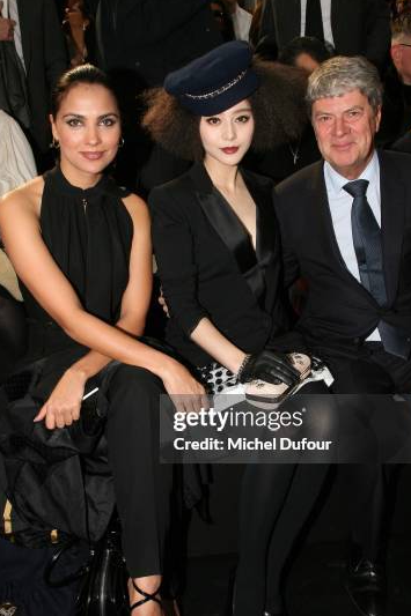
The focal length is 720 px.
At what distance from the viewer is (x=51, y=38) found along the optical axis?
3.42m

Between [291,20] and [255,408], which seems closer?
[255,408]

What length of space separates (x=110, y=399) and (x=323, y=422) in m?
0.62

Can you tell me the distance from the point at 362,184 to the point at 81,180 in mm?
907

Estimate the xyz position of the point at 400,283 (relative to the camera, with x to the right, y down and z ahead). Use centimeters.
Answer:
(63, -8, 233)

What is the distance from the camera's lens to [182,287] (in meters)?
2.29

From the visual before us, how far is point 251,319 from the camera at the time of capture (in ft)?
7.71

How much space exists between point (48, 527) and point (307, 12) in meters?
2.79

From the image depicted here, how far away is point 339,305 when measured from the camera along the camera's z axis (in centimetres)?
236

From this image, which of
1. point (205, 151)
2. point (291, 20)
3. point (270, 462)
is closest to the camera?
point (270, 462)

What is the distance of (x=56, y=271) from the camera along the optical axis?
2.23 meters

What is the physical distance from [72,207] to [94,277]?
237mm

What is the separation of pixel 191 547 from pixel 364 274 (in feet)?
3.59

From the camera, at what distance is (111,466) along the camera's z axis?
202cm

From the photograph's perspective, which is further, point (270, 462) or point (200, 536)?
point (200, 536)

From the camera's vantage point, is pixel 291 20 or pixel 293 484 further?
pixel 291 20

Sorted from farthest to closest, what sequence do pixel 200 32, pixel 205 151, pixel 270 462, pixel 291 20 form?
pixel 291 20 > pixel 200 32 > pixel 205 151 > pixel 270 462

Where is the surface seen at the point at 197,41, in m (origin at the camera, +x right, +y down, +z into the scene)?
(-0.03, -1.11, 3.02)

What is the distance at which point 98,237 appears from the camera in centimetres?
234

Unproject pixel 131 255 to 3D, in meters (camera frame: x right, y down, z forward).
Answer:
(-0.24, -0.17, 2.37)

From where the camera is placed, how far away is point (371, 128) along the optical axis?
7.61 feet

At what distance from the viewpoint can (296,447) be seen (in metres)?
2.07

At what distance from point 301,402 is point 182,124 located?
39.5 inches
